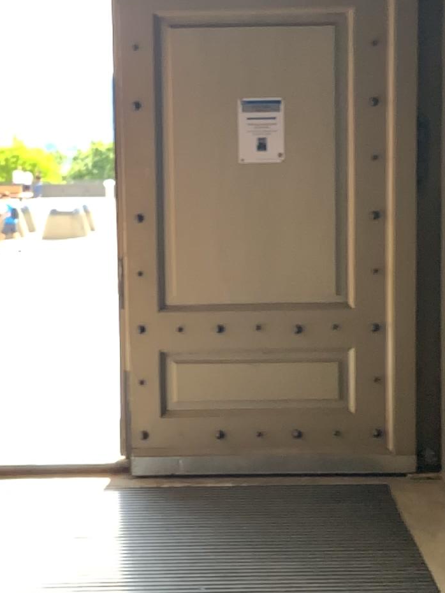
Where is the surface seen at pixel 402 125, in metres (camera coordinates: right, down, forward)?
(0.81, -0.77, 4.59)

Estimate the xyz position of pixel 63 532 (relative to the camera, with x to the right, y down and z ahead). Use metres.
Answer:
(-0.64, 0.94, 4.21)

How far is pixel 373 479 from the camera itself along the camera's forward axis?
4779 millimetres

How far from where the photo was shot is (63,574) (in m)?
3.77

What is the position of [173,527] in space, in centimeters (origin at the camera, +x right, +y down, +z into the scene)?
(-20, 93, 424)

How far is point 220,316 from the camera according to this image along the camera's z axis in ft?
15.8

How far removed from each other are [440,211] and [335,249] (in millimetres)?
511

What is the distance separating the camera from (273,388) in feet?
16.0

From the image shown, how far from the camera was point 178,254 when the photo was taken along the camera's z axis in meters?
4.78

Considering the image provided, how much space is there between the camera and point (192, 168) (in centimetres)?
472

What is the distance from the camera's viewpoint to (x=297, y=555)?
3.93 m

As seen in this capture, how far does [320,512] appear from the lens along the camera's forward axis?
4398mm

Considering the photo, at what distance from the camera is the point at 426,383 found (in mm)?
4744
